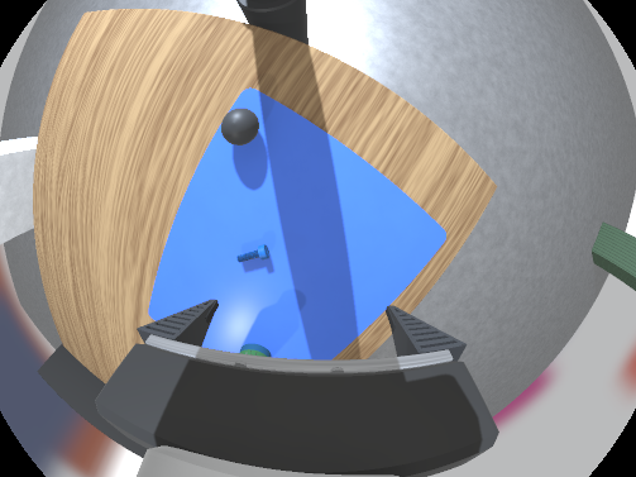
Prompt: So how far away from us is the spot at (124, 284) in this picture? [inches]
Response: 12.2

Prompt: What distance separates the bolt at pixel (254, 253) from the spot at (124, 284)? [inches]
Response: 11.8

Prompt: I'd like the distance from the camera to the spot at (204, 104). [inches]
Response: 8.7

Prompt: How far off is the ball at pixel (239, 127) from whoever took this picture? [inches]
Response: 7.8

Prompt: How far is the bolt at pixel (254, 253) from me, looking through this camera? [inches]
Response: 10.8

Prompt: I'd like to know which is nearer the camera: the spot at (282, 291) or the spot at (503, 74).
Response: spot at (282, 291)

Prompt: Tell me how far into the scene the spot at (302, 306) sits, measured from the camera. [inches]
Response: 12.5

